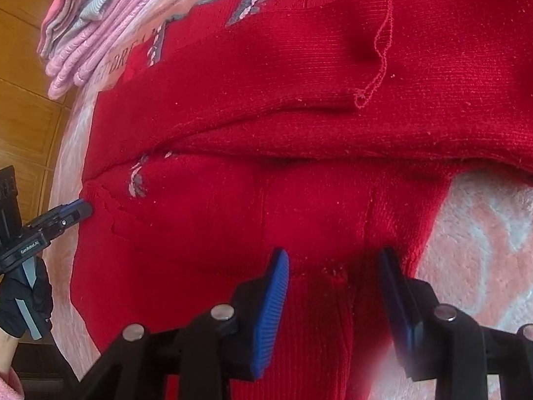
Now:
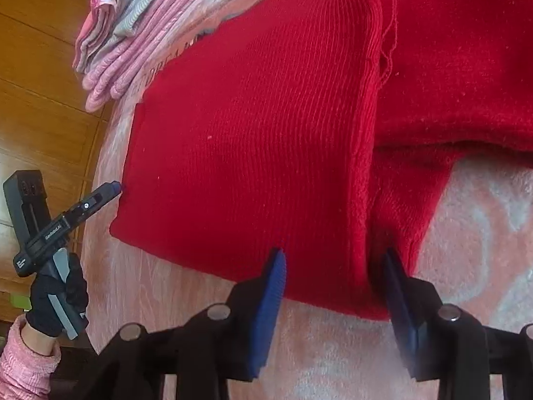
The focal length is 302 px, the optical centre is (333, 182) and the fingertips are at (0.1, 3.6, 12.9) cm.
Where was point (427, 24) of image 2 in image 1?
[427, 24]
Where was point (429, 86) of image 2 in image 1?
[429, 92]
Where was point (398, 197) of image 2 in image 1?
[393, 210]
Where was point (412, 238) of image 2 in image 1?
[409, 257]
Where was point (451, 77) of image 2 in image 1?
[454, 85]
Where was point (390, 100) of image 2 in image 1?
[386, 105]
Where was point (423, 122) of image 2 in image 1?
[429, 136]
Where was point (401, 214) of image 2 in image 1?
[397, 230]
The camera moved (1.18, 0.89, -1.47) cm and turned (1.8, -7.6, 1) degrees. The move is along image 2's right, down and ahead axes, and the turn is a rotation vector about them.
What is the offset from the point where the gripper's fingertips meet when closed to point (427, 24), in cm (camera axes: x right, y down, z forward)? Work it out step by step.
Same point in image 1: (427, 24)
Lens distortion: noticeable, but triangulation still works here
With the camera's turn undone = (427, 24) rotated by (-1.8, 7.6, -1) degrees = (468, 26)
Shift in x = 468 - 427 = 41 px
Pixels from centre = 468 - 333 = 135 px
Depth = (focal length * move right - pixels from centre * move ahead) / shift = (302 * 1.18 - 135 * (-1.47)) / 41 = (356.36 - (-198.45)) / 41 = 554.81 / 41 = 13.5 cm
Right of the camera ~ 4.8 cm
Down from the camera ~ -8.2 cm
From the fingertips = (right, down, depth) - fingertips = (4.8, -8.2, 13.5) - (0.1, 3.6, 12.9) = (4.7, -11.8, 0.6) cm
Between the fingers? no
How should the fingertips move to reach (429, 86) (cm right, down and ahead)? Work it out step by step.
Same point in image 1: (429, 92)
Lens distortion: small
With the camera's turn undone = (429, 92) rotated by (-1.8, 7.6, -1) degrees = (473, 96)
Shift in x = 473 - 429 = 44 px
Pixels from centre = 473 - 333 = 140 px
Depth = (focal length * move right - pixels from centre * move ahead) / shift = (302 * 1.18 - 140 * (-1.47)) / 44 = (356.36 - (-205.8)) / 44 = 562.16 / 44 = 12.8 cm
Right of the camera ~ 4.3 cm
Down from the camera ~ -4.4 cm
From the fingertips = (right, down, depth) - fingertips = (4.3, -4.4, 12.8) - (0.1, 3.6, 12.9) = (4.2, -8.0, -0.1) cm
Between the fingers? no
